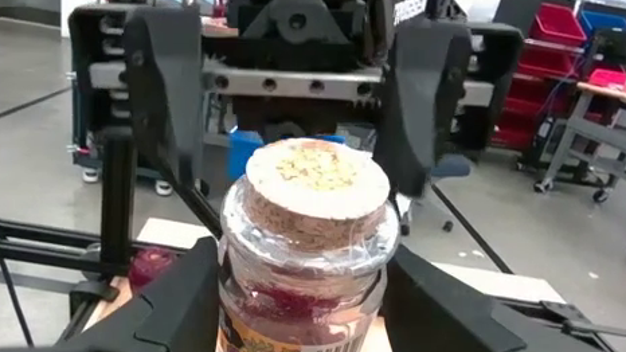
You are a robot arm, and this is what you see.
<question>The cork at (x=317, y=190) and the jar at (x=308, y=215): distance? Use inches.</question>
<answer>0.3 inches</answer>
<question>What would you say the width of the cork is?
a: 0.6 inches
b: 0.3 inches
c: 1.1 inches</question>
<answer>c</answer>
